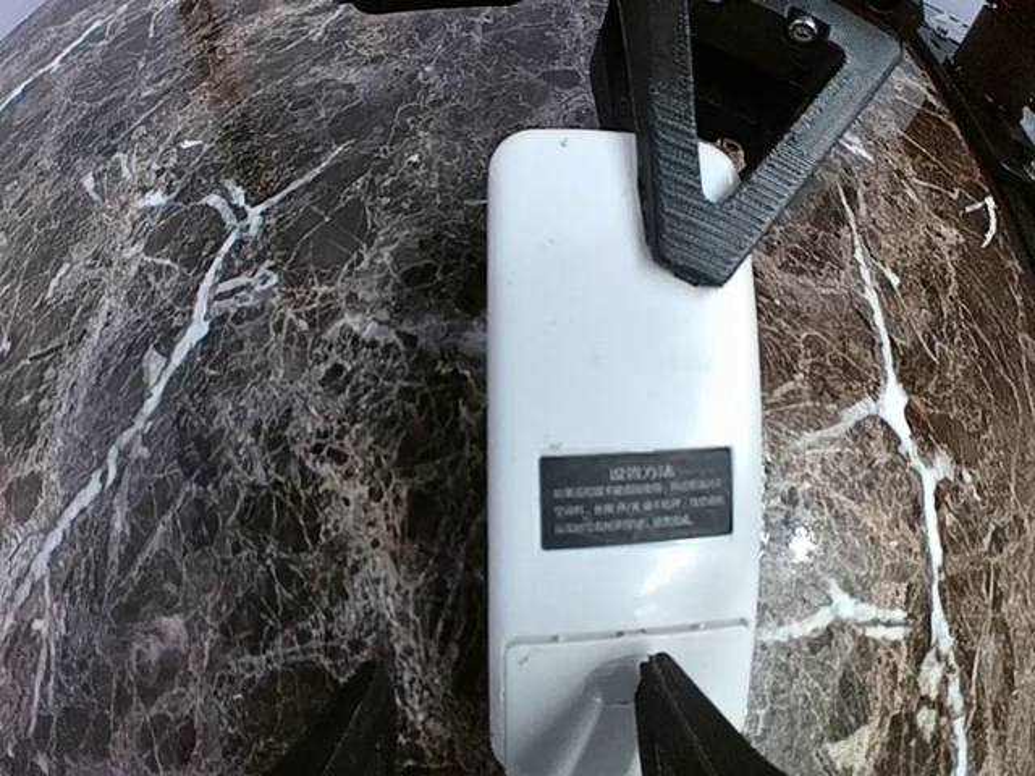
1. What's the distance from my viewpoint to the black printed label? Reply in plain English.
The black printed label sits 9.6 centimeters from the camera.
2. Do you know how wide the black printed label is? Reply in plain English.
Width-wise, the black printed label comes in at 1.6 centimeters.
